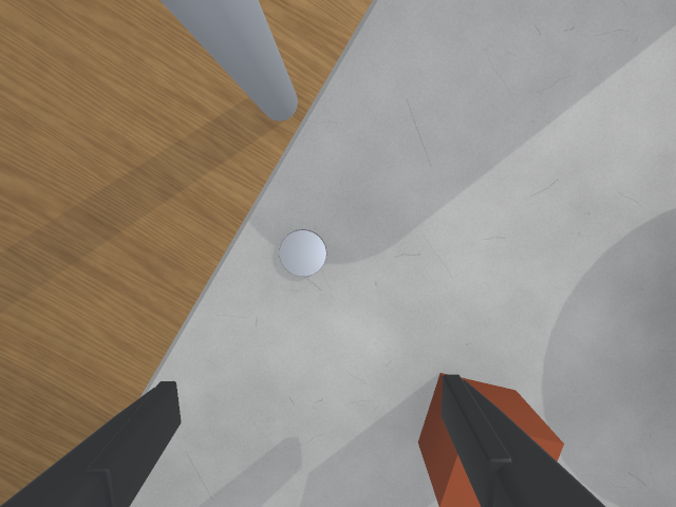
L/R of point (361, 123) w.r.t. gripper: Right.
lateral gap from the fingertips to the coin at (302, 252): 0.005 m left.
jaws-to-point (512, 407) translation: 0.081 m right, 0.016 m down, 0.018 m forward.
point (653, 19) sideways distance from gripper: 0.130 m right.
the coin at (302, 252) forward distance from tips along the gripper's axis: 0.035 m.
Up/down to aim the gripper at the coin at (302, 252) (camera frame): Up.
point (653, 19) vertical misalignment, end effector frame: 0.134 m up.
